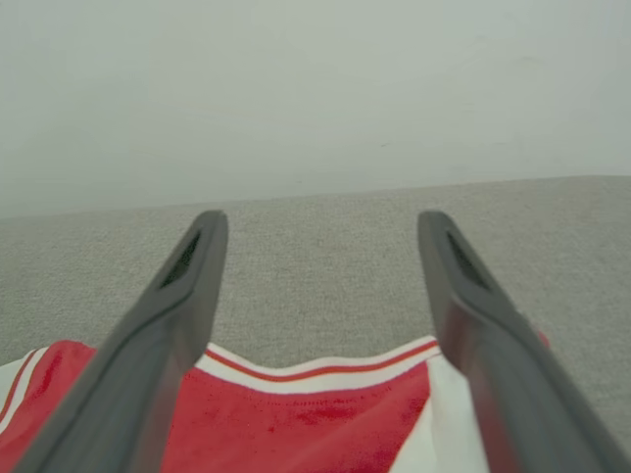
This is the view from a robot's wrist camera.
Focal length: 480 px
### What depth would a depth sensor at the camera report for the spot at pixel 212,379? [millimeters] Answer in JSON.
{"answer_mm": 245}

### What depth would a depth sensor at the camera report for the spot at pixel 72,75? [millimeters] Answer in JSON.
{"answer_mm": 536}

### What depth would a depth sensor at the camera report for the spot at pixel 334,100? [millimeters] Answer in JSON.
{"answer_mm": 547}

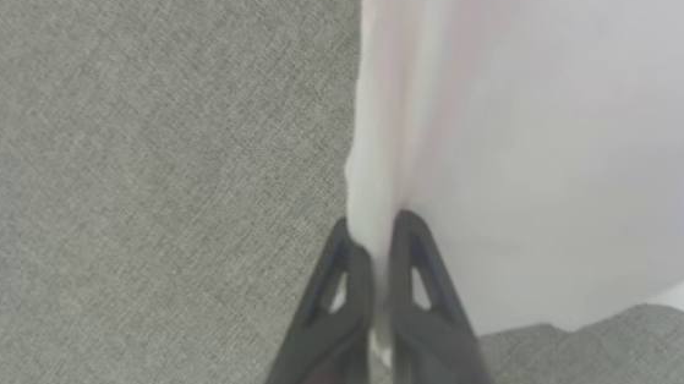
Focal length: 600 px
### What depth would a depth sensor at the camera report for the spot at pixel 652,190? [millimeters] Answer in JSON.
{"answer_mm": 147}

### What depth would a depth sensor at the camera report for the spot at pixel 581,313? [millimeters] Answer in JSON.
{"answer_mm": 159}

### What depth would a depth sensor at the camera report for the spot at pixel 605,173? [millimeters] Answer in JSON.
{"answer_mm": 148}

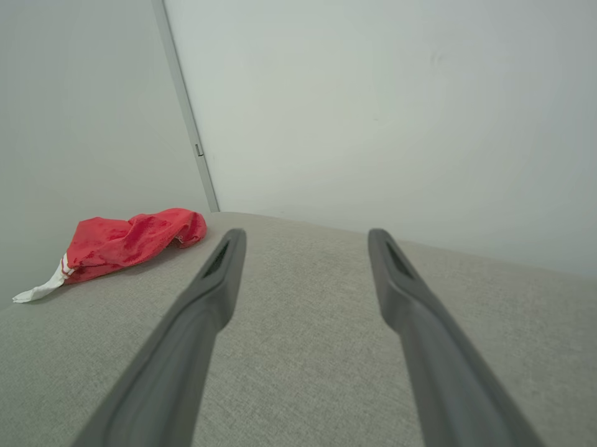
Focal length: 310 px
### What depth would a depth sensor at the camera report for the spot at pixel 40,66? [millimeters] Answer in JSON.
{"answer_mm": 600}

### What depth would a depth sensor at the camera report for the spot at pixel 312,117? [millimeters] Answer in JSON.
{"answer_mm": 655}

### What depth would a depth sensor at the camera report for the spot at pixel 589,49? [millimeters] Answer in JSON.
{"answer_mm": 363}

